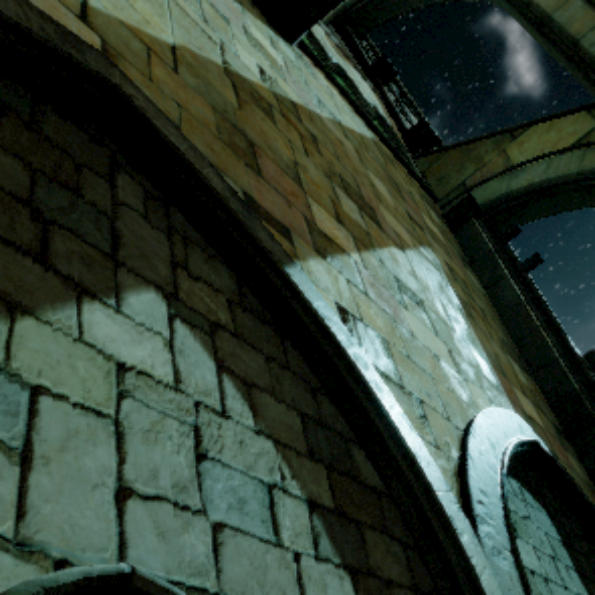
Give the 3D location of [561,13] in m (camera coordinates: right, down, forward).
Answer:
(4.17, -4.31, 11.02)

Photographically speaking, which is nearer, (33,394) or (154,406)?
(33,394)

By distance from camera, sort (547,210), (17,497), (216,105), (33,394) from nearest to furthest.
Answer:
(17,497)
(33,394)
(216,105)
(547,210)

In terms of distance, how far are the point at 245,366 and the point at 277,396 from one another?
18 cm

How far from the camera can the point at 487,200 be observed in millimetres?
10103

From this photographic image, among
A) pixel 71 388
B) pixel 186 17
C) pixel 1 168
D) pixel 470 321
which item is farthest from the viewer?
pixel 470 321

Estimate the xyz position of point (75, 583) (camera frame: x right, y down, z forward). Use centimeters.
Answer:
(-42, 54, 114)

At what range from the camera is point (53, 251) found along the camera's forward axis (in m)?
2.02

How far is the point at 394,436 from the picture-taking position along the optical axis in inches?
111

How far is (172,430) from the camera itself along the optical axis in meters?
1.88

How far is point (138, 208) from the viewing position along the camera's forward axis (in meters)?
2.62

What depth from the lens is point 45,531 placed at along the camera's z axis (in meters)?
1.32

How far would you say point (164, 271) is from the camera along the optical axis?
2470 millimetres

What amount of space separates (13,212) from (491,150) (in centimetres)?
971

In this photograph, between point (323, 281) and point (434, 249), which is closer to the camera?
point (323, 281)

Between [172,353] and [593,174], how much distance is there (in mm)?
8358

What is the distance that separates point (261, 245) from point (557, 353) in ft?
19.5

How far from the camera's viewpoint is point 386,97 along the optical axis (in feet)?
45.5

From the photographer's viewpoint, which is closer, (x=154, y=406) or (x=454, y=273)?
(x=154, y=406)

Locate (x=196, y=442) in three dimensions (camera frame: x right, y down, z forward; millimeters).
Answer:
(-309, 453, 1939)

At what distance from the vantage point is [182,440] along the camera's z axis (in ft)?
6.20

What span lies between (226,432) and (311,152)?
3828mm

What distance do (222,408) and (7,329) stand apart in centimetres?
75
